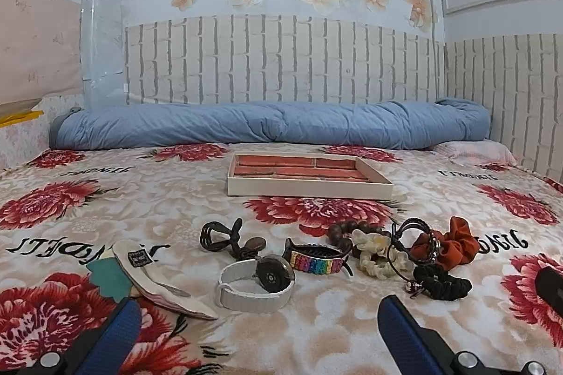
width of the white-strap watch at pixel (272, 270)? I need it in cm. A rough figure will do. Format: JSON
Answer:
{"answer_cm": 7}
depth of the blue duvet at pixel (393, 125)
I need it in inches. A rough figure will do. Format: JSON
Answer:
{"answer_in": 40}
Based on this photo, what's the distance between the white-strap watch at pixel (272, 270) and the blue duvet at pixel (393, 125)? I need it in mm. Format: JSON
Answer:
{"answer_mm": 1008}
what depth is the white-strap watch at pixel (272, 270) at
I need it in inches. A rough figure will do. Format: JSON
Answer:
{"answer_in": 11}
